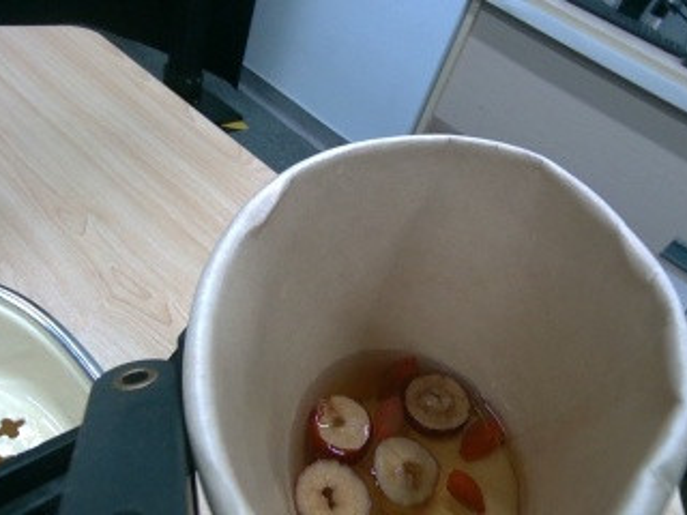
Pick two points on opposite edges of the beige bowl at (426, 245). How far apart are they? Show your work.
True size ≈ 7.4 cm
Opposite edges: (189, 325), (685, 325)
Size in pixels = 685 − 189 = 496 px
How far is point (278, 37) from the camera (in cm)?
162.3
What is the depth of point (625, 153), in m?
1.186
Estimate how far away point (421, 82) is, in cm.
141.0
